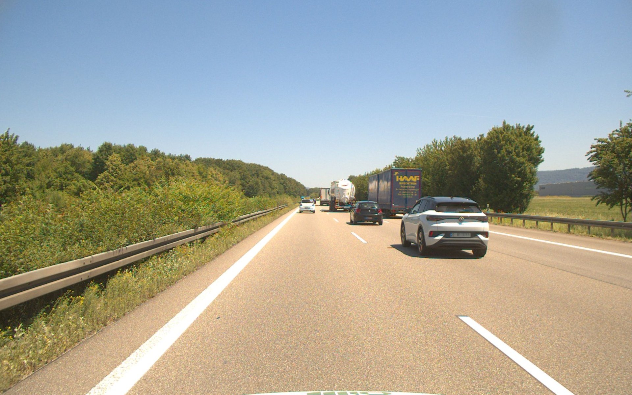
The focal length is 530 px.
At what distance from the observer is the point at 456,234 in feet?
43.1

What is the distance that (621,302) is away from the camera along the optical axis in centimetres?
828

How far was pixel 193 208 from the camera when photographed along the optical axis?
1543 cm

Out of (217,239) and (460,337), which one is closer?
(460,337)

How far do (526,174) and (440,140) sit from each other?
2529 centimetres

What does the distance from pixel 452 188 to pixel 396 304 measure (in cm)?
5794

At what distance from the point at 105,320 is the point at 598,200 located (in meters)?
34.9

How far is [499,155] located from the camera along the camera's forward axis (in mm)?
49795

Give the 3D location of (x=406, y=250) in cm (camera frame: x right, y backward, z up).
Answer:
(258, -1614, -163)

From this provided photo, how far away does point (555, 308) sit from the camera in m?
7.58

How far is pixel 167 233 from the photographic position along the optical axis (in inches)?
443

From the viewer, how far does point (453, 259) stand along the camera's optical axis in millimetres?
13856

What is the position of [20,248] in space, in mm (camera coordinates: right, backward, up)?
(-3147, -5566, -540)

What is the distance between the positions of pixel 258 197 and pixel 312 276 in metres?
28.6

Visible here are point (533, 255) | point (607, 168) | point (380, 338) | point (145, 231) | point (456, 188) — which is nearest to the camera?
point (380, 338)

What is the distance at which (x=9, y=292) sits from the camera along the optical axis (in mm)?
5370

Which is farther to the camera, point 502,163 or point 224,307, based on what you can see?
point 502,163

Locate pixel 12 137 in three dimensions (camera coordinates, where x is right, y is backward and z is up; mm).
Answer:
(-26511, -45670, 4698)

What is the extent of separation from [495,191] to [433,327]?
1864 inches

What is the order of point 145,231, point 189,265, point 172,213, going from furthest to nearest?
point 172,213
point 189,265
point 145,231

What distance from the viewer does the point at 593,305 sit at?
7854mm

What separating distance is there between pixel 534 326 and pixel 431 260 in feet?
23.0

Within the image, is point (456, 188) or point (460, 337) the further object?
point (456, 188)
